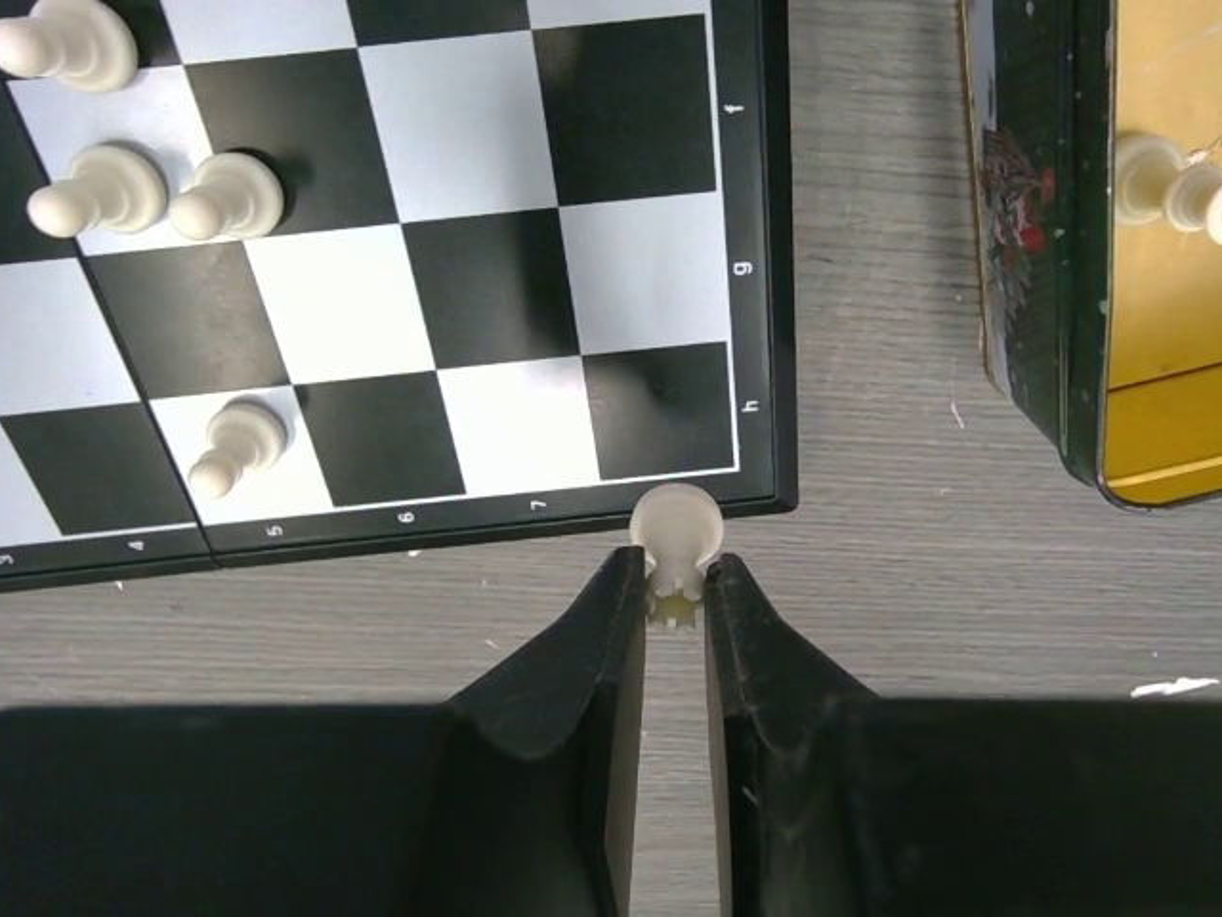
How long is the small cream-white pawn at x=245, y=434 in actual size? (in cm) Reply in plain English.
In the real world, the longest dimension of the small cream-white pawn at x=245, y=434 is about 2.3 cm.
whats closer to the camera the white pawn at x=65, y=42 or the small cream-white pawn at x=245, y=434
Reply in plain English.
Of the white pawn at x=65, y=42 and the small cream-white pawn at x=245, y=434, the shallower in depth is the white pawn.
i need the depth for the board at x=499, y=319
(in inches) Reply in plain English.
In this image, the depth of the board at x=499, y=319 is roughly 6.9 in.
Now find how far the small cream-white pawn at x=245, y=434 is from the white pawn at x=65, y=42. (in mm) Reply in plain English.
Taking depth into account, the white pawn at x=65, y=42 and the small cream-white pawn at x=245, y=434 are 76 mm apart.
